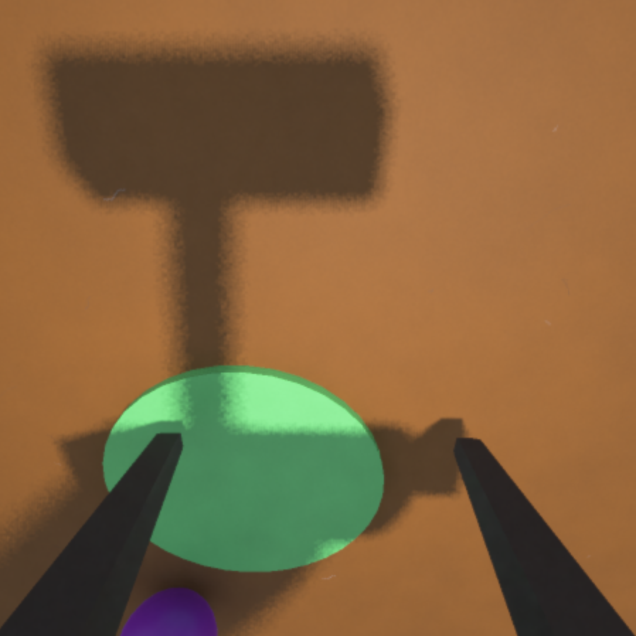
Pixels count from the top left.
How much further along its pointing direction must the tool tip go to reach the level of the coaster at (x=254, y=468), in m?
About 0.006 m, forward only.
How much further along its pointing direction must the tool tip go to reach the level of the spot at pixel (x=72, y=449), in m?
About 0.010 m, forward only.
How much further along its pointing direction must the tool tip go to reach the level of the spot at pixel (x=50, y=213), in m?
About 0.012 m, forward only.
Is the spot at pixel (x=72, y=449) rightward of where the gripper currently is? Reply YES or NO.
NO
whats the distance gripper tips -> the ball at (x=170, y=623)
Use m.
Around 0.102 m, I'd say.
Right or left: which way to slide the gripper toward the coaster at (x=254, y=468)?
Should be left.
